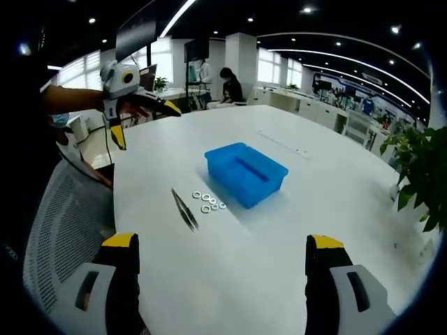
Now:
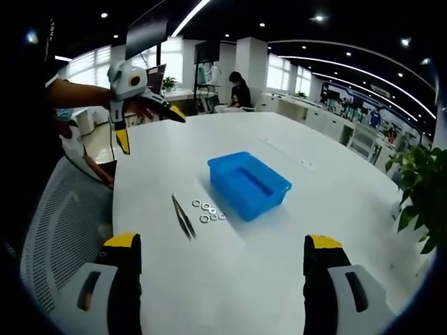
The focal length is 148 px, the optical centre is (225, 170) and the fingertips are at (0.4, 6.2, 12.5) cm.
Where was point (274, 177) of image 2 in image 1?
[271, 165]
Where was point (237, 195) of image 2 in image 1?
[236, 184]
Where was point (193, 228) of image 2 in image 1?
[195, 219]
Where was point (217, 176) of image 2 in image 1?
[215, 167]
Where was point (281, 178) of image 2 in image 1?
[277, 165]
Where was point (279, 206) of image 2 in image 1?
[277, 192]
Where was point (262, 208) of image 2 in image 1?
[261, 195]
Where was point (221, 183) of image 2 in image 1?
[219, 174]
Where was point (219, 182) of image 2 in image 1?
[217, 173]
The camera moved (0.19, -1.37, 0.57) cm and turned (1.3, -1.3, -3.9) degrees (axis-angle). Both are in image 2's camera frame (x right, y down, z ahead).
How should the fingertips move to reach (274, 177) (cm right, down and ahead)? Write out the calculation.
Match in image 1: (271, 165)
Lens distortion: small
With the camera's turn undone = (271, 165) rotated by (-1.3, 1.3, 3.9) degrees = (275, 172)
Parallax in y = 172 - 177 = -5 px, too small to triangulate
Estimated depth ≈ 32.9 cm
Right of the camera ≈ 11.5 cm
Down from the camera ≈ 1.6 cm
Offset = (right, down, depth) - fingertips = (11.5, 1.6, 32.9) - (0.4, 6.2, 12.5) = (11.1, -4.6, 20.4) cm
Between the fingers? no
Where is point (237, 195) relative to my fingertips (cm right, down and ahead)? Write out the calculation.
Match in image 1: (236, 184)
Lens distortion: small
With the camera's turn undone = (236, 184) rotated by (-1.3, 1.3, 3.9) degrees = (238, 188)
Parallax in y = 188 - 195 = -7 px, too small to triangulate
Estimated depth ≈ 27.2 cm
Right of the camera ≈ 2.4 cm
Down from the camera ≈ 4.5 cm
Offset = (right, down, depth) - fingertips = (2.4, 4.5, 27.2) - (0.4, 6.2, 12.5) = (2.0, -1.7, 14.7) cm
Between the fingers? no
